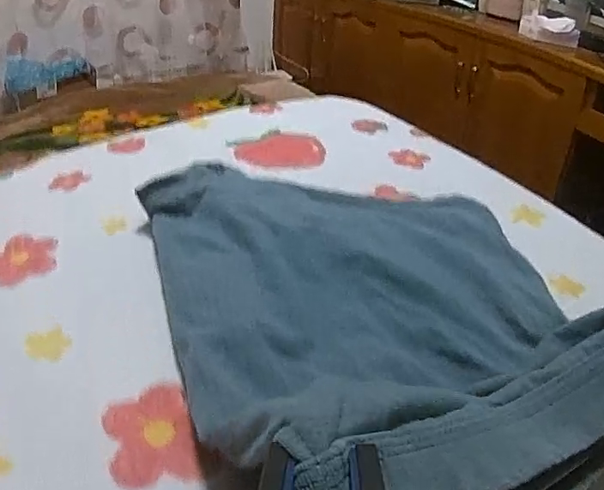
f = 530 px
camera to the spot at pixel <134, 423> distance pls
Measure in centimetres.
20.4 centimetres

If I drew a straight line from the spot at pixel <208, 137> to the spot at pixel <284, 475>, how long would it be? Measure in centimetres.
38.6 centimetres

Work out which of the spot at pixel <377, 28> and the spot at pixel <284, 475> is closer to the camera.
the spot at pixel <284, 475>

depth of the spot at pixel <309, 56>
Measure in centimetres.
210.6 centimetres

How much distance lies between the spot at pixel <562, 299> and the spot at pixel <589, 188>, point to point? Measure in centimetres.
133.5 centimetres

Along the viewing direction, how far away is the spot at pixel <562, 299>? Measure in centimetres.
29.4 centimetres

